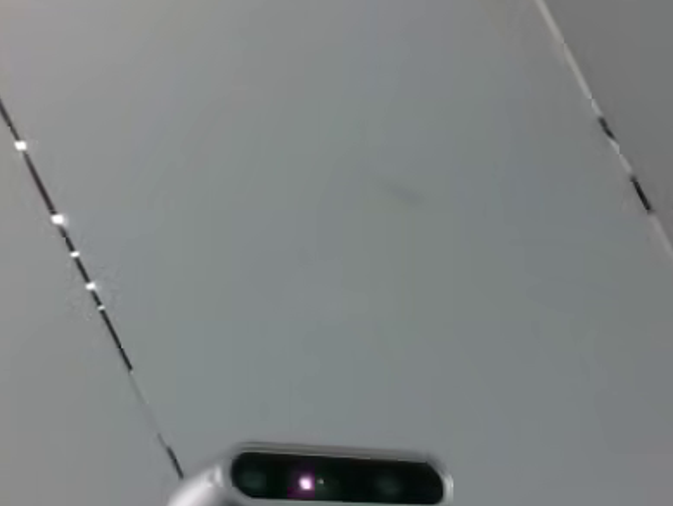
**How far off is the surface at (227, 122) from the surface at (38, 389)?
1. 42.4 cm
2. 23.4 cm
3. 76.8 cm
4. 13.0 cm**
2

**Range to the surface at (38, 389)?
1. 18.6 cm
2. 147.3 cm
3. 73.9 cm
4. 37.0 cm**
3

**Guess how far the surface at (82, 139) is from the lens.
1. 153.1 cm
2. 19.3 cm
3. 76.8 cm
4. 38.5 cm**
3

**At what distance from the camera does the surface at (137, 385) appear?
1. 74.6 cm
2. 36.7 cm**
1

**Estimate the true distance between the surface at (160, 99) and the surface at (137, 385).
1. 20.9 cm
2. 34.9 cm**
1

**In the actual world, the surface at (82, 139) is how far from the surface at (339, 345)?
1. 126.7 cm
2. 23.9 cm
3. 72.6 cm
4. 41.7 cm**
2

